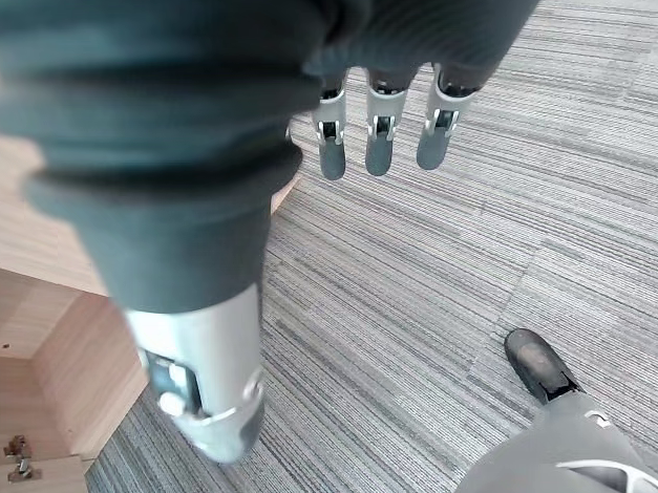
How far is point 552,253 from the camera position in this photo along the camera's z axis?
1.835 feet

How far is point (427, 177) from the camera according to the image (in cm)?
68.5

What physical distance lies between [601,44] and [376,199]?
518mm

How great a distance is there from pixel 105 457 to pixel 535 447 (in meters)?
0.862

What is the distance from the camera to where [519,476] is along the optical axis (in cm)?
16.7

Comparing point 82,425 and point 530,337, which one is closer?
point 530,337

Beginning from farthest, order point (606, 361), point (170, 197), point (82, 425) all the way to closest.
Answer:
point (82, 425) → point (606, 361) → point (170, 197)

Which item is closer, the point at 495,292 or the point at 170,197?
the point at 170,197

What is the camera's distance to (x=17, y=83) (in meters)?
0.043

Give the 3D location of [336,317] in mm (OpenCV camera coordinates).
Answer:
(14, 139, 642)

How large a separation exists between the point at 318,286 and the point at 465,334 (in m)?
0.281

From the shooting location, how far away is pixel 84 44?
40 mm

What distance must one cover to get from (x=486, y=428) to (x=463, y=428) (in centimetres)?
3.3

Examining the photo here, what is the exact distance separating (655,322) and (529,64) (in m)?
0.532

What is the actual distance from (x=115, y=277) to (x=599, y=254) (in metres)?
0.663

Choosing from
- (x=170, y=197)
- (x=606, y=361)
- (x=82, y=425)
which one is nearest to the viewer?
(x=170, y=197)

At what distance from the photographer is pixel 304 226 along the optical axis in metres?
0.735

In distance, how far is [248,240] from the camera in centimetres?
6.4

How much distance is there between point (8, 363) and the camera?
721 millimetres

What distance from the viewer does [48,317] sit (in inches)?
29.80

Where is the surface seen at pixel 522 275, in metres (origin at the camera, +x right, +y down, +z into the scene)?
(0.315, 0.048, 0.561)

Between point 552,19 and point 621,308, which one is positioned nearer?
point 621,308

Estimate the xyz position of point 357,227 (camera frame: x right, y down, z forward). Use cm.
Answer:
(5.8, -4.0, 69.3)
